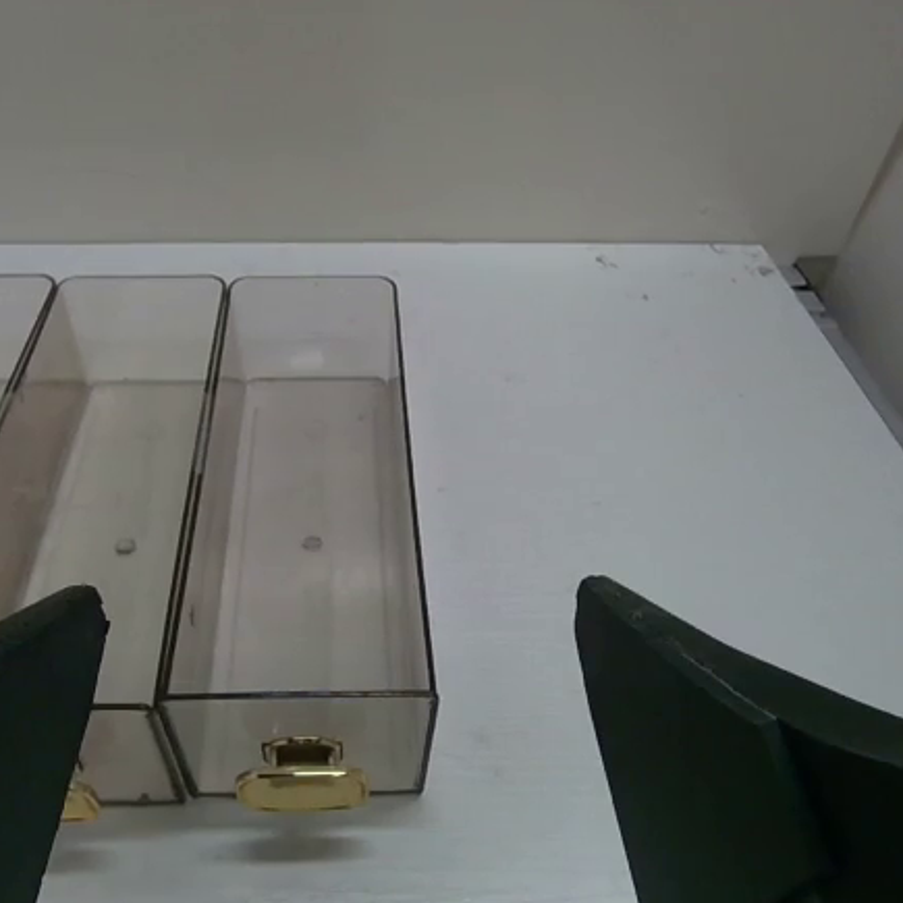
Q: How much approach distance remains between the fingertips and the gold handle seen at column 295, row 779?
A: Approximately 0.4 inches
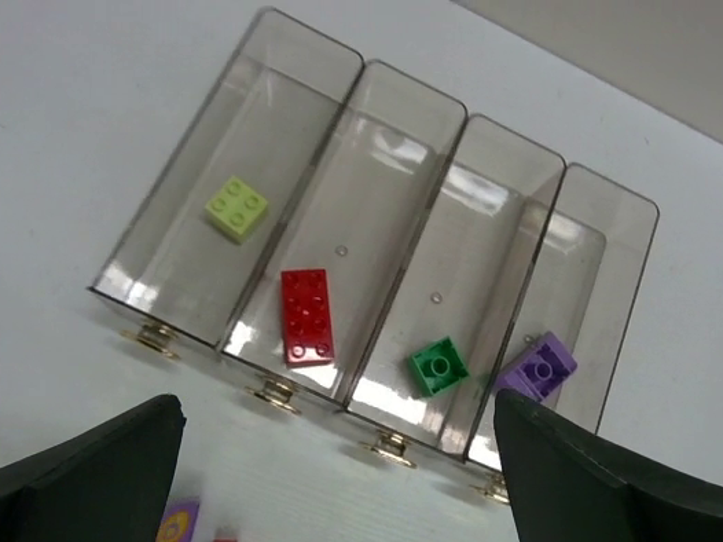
Q: How much approach distance remains between the fingertips and the yellow-green brick seen at column 237, row 207?
A: Approximately 8.8 inches
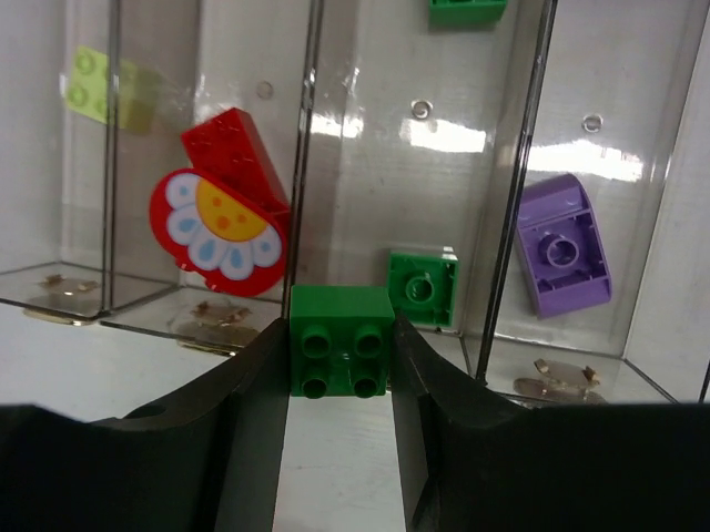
Q: How much approach distance remains between the fingertips and the pale yellow-green brick seen at column 94, row 83?
A: Approximately 5.0 inches
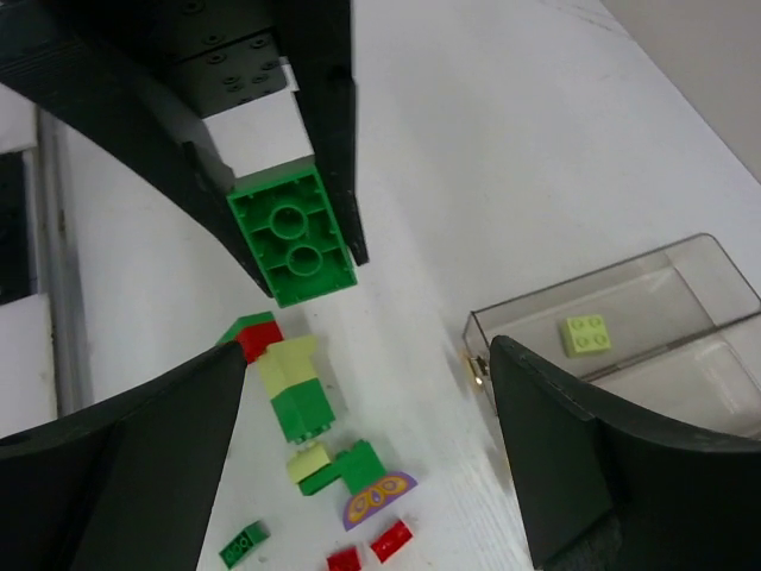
Q: How much approach distance remains between the fingertips and the loose legos?
A: Approximately 3.7 inches
